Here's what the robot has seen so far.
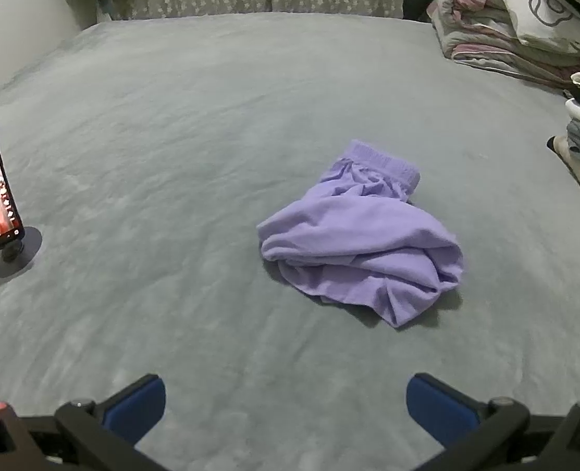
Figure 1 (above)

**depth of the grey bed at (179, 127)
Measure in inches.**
24.3

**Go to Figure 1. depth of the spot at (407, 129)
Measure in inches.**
23.9

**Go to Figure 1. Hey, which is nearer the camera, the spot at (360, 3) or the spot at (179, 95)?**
spot at (179, 95)

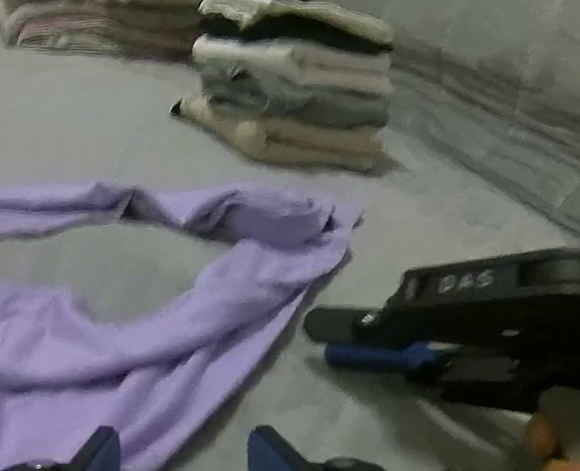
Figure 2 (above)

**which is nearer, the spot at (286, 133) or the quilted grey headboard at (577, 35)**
spot at (286, 133)

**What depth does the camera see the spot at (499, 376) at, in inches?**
9.2

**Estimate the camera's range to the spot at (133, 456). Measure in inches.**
6.8

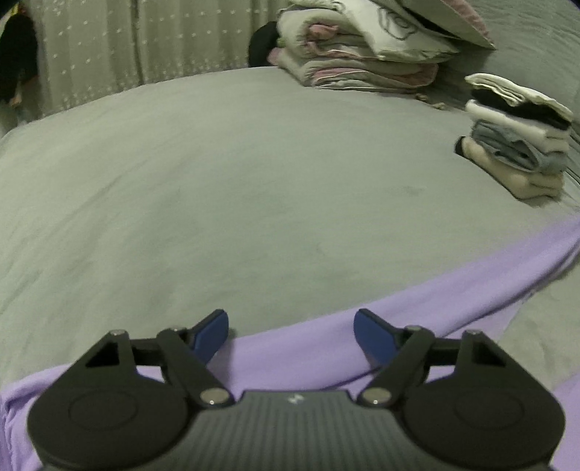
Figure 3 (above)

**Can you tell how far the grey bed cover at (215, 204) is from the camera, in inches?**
10.6

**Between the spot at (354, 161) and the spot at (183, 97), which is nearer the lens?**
spot at (354, 161)

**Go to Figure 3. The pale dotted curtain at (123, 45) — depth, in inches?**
57.7

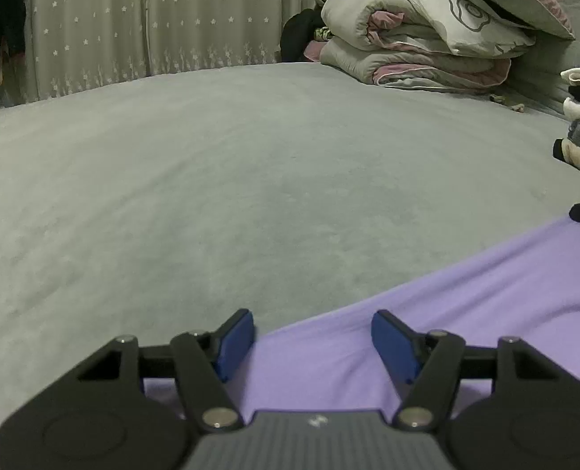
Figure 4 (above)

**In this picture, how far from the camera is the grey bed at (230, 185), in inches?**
11.1

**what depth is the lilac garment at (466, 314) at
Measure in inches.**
6.1

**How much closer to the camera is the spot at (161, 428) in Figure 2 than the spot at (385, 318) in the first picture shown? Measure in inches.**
5.4

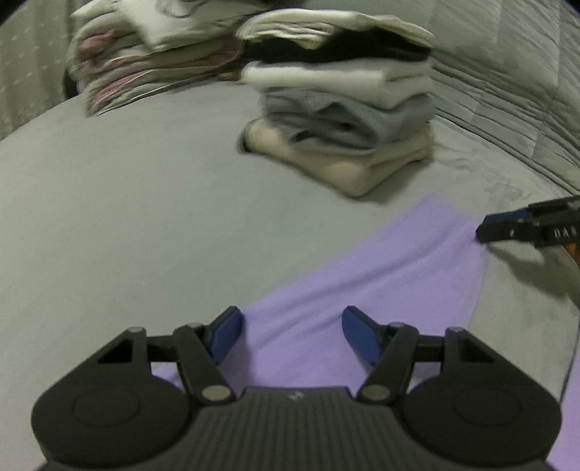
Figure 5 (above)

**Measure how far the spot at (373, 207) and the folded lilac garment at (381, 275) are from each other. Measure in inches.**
3.3

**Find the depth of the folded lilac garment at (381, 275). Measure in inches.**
7.5

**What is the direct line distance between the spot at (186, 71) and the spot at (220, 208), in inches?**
23.8

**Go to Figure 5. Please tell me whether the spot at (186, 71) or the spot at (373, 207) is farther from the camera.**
spot at (186, 71)

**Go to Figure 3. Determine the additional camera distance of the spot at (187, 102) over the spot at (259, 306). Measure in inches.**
17.3

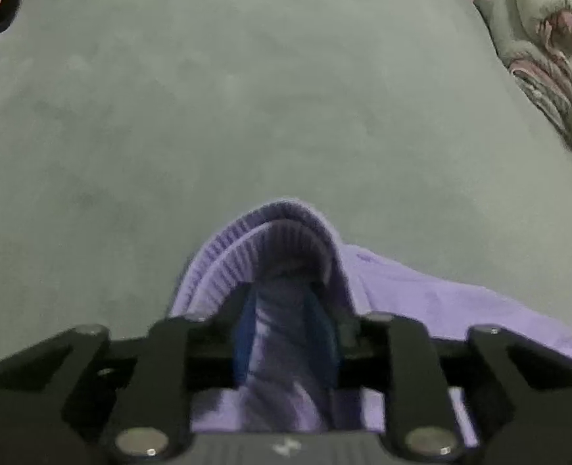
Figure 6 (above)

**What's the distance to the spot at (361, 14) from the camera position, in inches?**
18.0

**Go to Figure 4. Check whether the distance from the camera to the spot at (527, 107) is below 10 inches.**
No.

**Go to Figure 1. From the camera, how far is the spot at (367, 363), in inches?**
11.6

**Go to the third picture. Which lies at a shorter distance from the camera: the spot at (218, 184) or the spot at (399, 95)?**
spot at (218, 184)

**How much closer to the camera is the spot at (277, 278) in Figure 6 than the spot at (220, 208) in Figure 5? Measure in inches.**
2.0

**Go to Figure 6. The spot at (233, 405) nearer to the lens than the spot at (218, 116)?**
Yes.

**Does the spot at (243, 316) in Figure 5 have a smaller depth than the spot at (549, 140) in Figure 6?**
Yes.

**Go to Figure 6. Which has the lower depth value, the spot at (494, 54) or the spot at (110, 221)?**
spot at (110, 221)

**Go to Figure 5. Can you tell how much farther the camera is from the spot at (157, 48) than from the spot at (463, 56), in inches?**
2.4

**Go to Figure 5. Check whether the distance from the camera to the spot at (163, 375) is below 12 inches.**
Yes.

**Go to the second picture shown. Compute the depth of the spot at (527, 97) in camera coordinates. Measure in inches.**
28.6

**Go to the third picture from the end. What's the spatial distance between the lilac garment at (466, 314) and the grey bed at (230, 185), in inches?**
8.3

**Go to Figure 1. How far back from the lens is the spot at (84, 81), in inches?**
35.9

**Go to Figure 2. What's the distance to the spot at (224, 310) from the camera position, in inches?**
10.0

